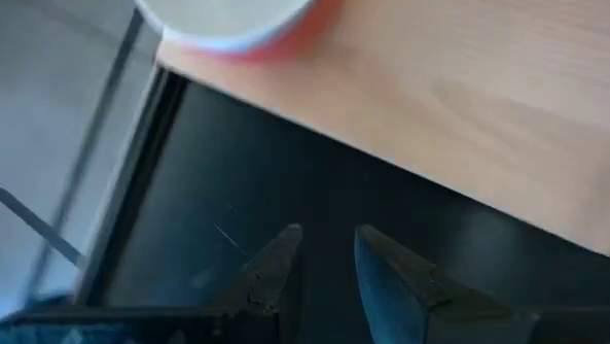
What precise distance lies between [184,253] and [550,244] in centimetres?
33.3

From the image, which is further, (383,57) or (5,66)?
(5,66)

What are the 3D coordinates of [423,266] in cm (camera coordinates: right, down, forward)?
(2.7, 2.1, 7.6)

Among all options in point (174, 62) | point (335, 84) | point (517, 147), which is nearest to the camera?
point (517, 147)

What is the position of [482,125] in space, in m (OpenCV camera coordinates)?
(0.124, -0.033, 0.235)

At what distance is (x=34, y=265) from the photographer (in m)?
1.760

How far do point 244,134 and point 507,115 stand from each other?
230 millimetres

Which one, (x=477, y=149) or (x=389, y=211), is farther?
(x=389, y=211)

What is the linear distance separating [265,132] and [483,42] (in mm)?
198

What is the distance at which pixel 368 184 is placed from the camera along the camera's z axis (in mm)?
300

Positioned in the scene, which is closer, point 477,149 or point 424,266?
point 424,266

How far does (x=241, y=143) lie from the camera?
343 millimetres

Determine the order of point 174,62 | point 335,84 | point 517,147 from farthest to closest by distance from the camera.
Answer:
point 174,62
point 335,84
point 517,147

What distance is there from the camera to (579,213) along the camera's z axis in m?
0.214

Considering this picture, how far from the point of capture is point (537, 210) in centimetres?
22.1

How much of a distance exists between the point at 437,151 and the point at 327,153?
0.103m

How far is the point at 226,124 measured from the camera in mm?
349

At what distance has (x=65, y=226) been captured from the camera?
1688mm

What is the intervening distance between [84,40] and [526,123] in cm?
208.3

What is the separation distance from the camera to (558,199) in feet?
0.715

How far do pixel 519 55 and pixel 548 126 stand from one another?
52mm

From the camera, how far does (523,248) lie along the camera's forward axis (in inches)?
9.94

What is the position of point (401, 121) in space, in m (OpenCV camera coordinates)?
(0.072, -0.038, 0.251)
